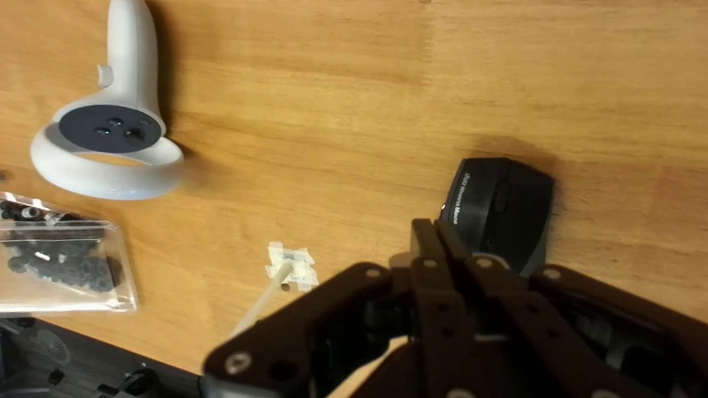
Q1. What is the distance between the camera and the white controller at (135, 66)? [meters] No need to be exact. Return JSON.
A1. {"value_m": 0.28}

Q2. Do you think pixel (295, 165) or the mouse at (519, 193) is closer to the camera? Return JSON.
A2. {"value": "mouse at (519, 193)"}

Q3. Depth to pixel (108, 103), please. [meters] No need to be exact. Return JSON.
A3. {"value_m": 0.28}

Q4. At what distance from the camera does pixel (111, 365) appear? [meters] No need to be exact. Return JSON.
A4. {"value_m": 2.07}

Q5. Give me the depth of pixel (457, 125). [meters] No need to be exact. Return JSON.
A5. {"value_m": 0.25}

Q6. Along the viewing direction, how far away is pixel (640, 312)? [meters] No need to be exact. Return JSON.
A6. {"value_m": 0.10}

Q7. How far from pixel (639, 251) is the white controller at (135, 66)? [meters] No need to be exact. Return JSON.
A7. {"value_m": 0.35}

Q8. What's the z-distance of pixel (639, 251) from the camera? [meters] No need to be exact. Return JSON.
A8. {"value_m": 0.24}

